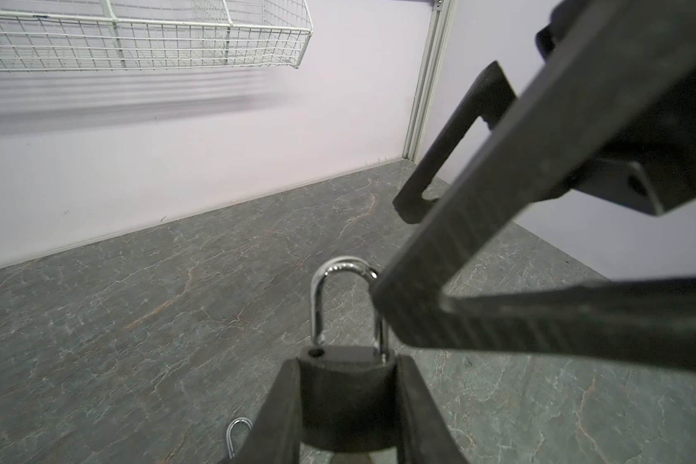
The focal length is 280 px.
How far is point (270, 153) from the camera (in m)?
0.611
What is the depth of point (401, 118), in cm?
80.0
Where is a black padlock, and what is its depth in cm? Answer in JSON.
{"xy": [350, 422], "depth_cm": 8.3}
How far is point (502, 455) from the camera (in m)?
0.284
